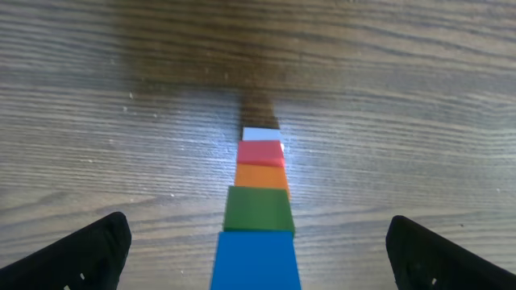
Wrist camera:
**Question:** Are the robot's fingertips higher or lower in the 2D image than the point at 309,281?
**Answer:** Higher

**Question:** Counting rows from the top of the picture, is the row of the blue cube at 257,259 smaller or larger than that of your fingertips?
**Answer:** Larger

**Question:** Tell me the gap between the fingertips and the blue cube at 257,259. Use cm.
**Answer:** About 2.0cm

